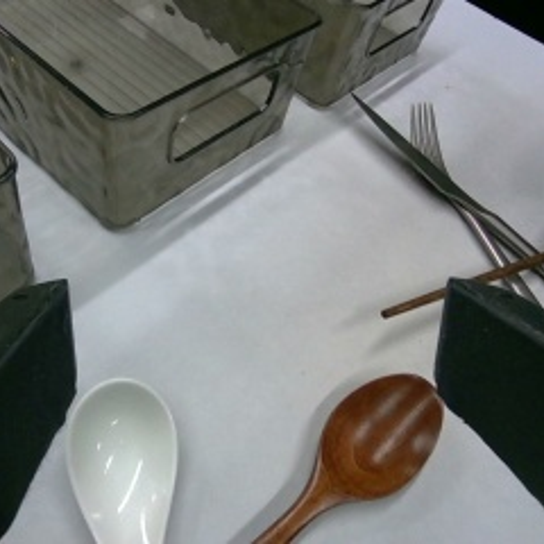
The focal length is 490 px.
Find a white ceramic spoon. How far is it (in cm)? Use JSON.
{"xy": [123, 436], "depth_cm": 20.1}
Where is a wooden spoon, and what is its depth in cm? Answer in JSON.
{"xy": [381, 427], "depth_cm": 20.7}
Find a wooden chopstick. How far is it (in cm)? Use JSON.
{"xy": [542, 257], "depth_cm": 29.5}
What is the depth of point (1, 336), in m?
0.07
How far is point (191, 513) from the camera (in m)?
0.19
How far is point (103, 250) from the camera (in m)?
0.26
